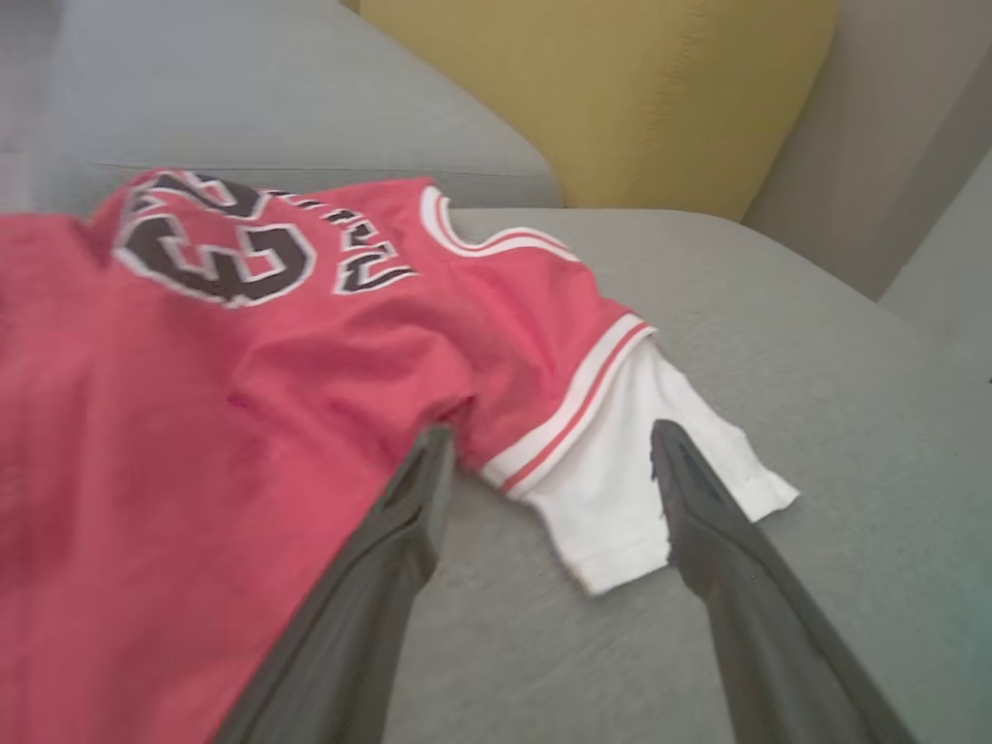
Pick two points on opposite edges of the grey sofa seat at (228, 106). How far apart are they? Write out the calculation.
Physical size ~ 52.2 cm
Opposite edges: (47, 106), (483, 106)
Size in the image = 483 - 47 = 436 px
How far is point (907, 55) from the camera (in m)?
0.639
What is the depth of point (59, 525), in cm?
13.6
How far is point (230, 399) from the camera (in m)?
0.176
